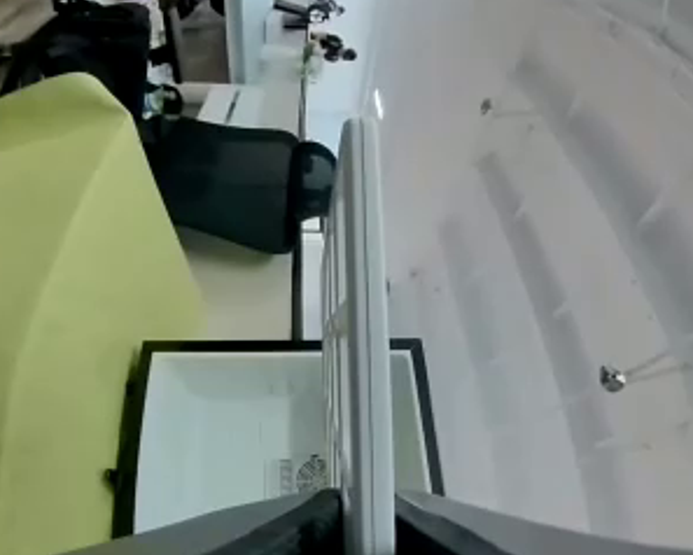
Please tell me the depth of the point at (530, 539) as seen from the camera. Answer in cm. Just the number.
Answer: 6.1
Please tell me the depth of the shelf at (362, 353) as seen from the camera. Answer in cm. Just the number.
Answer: 8.6
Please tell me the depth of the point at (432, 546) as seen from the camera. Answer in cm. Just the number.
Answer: 6.7
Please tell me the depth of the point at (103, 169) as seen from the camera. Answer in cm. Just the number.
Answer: 47.6
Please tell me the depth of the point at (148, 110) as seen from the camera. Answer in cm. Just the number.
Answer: 97.5
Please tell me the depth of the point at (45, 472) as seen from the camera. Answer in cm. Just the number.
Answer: 28.6
